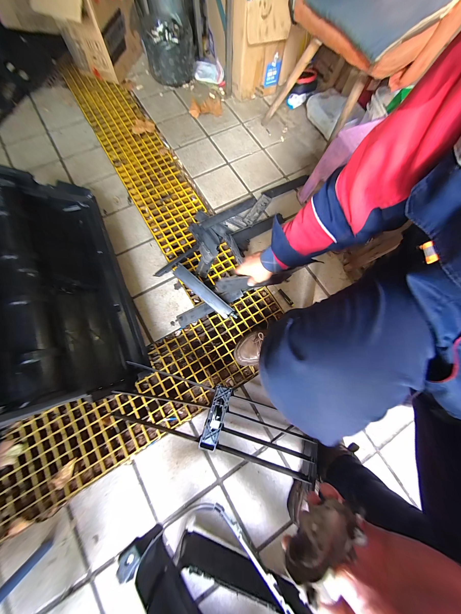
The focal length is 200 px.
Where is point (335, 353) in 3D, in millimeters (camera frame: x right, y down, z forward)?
(112, 50, 209)

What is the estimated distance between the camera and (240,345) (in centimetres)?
71.4

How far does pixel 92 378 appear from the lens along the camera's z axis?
618 millimetres

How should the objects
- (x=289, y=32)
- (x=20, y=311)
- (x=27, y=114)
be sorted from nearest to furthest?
(x=20, y=311) → (x=289, y=32) → (x=27, y=114)

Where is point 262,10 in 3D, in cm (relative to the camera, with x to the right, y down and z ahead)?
(14.4, -132.3, 87.4)

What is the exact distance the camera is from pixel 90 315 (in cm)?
71.4

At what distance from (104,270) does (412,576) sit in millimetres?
947

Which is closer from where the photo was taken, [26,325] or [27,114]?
[26,325]

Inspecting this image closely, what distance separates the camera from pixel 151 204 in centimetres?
93.5

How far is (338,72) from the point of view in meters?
1.105

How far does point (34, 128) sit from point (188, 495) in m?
1.855

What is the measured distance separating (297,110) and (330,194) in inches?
49.37

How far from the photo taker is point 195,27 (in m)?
1.332

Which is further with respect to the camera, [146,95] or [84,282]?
[146,95]

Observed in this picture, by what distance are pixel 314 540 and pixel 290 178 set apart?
1230mm

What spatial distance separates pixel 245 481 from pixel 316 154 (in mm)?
1515

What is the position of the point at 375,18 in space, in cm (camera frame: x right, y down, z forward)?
(47.2, -93.9, 63.8)

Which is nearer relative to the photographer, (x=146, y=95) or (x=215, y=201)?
(x=215, y=201)

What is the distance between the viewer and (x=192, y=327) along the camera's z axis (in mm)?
777

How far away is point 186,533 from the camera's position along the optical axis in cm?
57.1

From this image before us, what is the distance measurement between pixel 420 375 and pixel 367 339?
102 mm

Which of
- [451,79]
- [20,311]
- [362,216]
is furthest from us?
[20,311]

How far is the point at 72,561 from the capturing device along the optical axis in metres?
0.568
